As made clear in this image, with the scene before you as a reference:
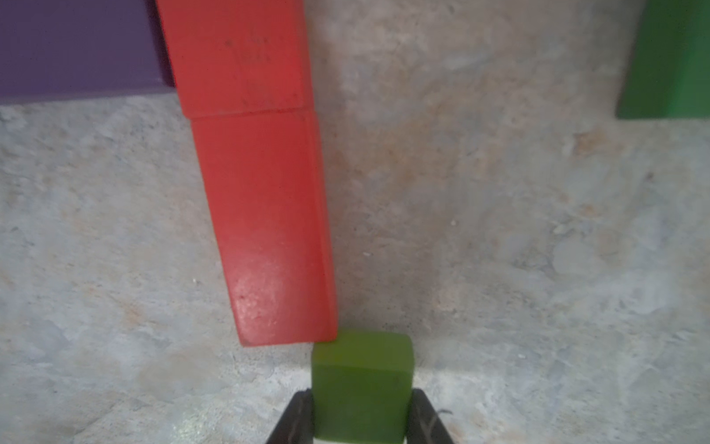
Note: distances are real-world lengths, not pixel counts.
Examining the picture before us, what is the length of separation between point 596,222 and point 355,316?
8.1 cm

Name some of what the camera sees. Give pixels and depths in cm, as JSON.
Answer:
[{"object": "small green block", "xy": [361, 379], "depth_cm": 8.4}, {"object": "worktop", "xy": [543, 250], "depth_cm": 9.4}, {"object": "purple block", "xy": [47, 24], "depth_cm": 6.7}]

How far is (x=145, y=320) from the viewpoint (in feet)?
0.36

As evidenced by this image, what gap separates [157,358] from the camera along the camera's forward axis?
11.3 centimetres

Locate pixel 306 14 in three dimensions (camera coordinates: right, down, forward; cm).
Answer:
(-1.3, -5.1, 8.0)

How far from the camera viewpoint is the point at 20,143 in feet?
0.29

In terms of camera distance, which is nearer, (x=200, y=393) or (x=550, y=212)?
(x=550, y=212)

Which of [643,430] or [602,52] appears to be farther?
[643,430]

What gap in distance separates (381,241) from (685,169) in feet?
0.29

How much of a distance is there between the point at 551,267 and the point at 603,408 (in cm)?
6.1

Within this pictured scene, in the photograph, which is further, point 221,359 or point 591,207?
point 221,359

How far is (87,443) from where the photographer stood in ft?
0.42

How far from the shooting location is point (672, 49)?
0.07 m

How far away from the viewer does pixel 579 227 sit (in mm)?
91

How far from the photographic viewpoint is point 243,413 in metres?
0.12

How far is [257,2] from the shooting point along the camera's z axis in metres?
0.06

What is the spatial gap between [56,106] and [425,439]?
130 millimetres

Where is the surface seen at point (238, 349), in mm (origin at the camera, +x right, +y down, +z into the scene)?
(-43, 44, 109)
